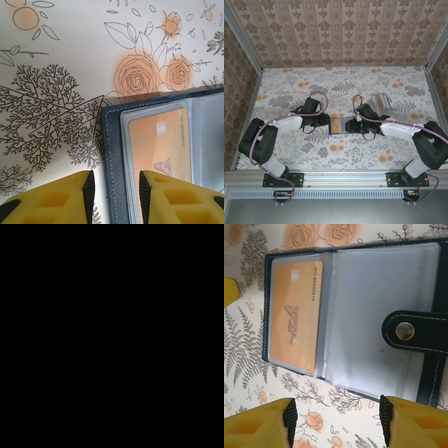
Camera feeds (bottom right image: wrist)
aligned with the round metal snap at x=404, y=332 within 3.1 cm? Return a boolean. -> False
